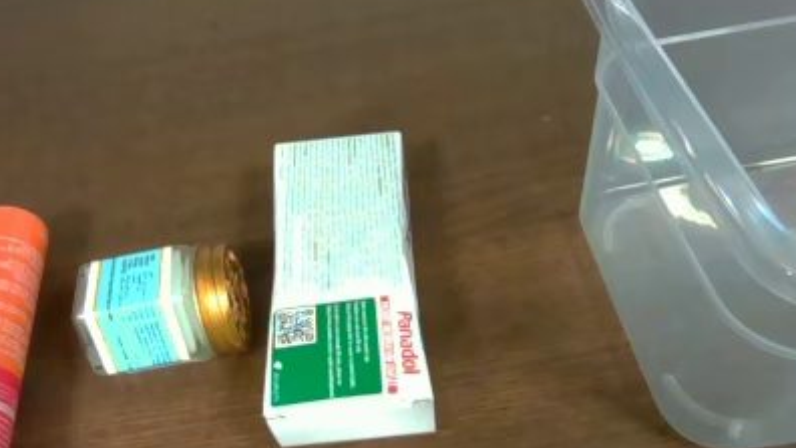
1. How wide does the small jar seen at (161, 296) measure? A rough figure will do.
0.04m.
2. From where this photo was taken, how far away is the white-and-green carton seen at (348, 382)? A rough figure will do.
0.20m.
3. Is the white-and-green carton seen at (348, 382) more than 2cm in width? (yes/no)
Yes.
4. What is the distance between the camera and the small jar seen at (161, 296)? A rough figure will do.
0.21m.
